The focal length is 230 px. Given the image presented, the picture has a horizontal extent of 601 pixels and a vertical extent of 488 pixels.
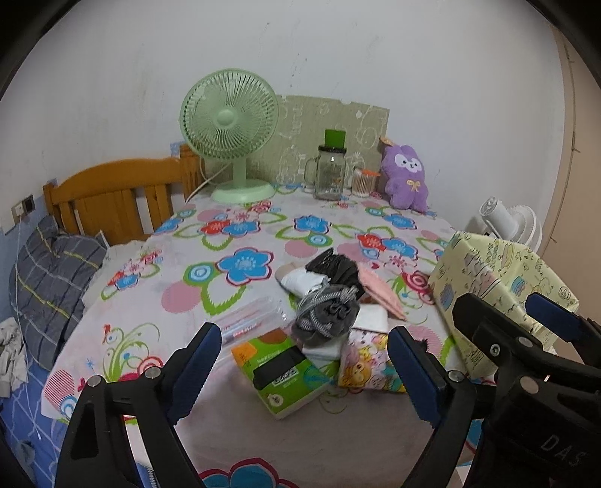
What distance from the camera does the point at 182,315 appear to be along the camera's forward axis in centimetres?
23.8

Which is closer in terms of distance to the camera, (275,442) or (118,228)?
(275,442)

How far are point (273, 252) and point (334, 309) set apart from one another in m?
0.21

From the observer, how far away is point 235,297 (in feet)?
0.89

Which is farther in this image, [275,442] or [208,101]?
[208,101]

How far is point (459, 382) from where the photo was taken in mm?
60

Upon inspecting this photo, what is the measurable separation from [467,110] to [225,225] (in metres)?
0.87

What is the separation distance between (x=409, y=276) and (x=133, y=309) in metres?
0.39

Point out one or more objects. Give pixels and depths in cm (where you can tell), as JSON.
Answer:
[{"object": "clear pen case", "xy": [252, 319]}, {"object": "pale yellow fabric box", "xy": [500, 285], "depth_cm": 15.8}, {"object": "glass jar", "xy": [331, 173]}, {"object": "green fan", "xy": [231, 131], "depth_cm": 40.3}, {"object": "pink cloth", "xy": [379, 289], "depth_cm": 23.8}, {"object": "white cloth", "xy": [302, 283], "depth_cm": 24.8}]

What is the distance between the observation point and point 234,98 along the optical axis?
36.1cm

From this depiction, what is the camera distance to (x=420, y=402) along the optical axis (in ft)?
0.22

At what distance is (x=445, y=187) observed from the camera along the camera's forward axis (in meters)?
0.70

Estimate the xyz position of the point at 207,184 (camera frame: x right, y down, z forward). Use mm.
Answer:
(-307, -254, 673)

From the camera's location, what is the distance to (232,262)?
1.092ft

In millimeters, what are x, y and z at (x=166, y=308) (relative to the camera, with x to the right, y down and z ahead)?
(-167, 55, 244)

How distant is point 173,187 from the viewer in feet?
2.18

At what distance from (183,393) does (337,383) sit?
0.460 feet

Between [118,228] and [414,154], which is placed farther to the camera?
[118,228]
